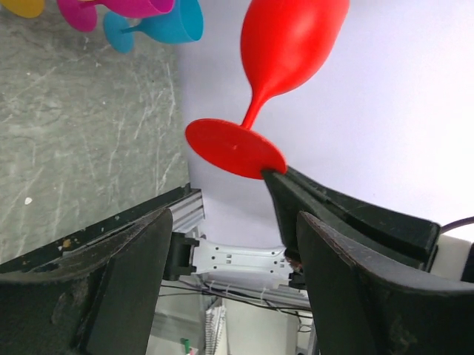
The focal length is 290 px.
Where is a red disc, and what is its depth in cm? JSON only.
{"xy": [231, 147], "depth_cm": 19.6}
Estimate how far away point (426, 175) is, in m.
0.641
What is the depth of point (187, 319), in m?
0.868
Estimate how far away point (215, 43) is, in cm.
73.8
